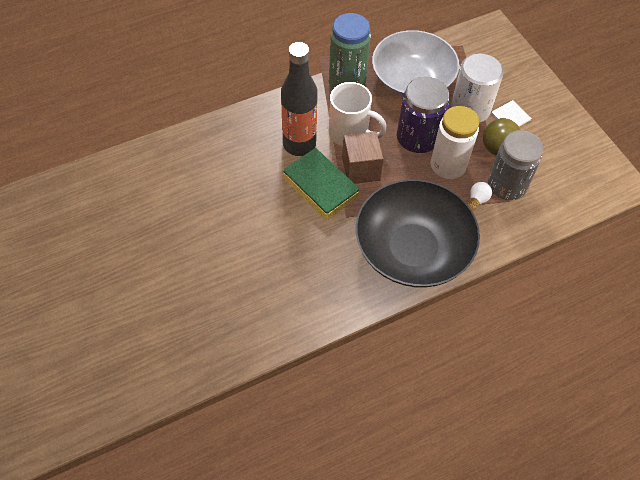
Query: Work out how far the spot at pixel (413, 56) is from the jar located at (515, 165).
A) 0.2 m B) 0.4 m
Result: B)
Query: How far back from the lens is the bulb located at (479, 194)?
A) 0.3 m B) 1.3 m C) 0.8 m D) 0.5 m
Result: B)
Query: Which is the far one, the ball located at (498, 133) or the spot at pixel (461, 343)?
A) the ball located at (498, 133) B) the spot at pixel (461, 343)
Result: B)
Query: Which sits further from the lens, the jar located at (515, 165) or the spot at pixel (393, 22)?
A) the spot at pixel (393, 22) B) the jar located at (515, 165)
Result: A)
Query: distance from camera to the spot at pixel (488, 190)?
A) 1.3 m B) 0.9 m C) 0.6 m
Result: A)
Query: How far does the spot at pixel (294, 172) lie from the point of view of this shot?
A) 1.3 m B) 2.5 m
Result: A)
